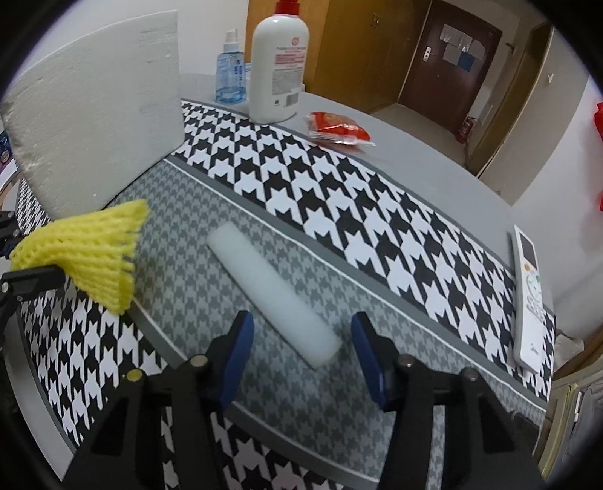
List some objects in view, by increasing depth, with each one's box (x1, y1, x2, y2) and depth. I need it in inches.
1. white foam stick: [207, 222, 342, 369], 4.9 in
2. red plastic packet: [308, 112, 375, 145], 8.6 in
3. blue spray bottle: [216, 29, 246, 104], 10.6 in
4. red fire extinguisher: [456, 117, 476, 144], 90.3 in

